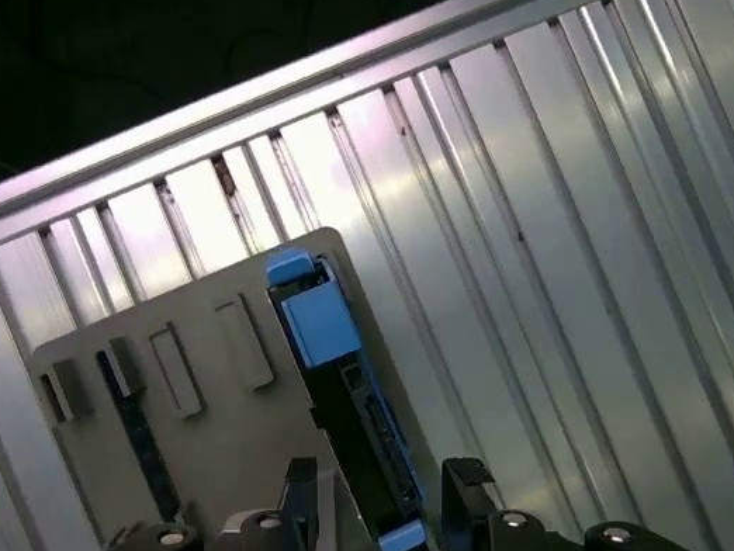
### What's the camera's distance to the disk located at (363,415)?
20.3 centimetres

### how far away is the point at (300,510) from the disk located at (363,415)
7.8 centimetres

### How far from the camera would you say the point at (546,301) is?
37.1 centimetres

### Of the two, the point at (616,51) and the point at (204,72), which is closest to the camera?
the point at (616,51)

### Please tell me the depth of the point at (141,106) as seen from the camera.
117.2 centimetres

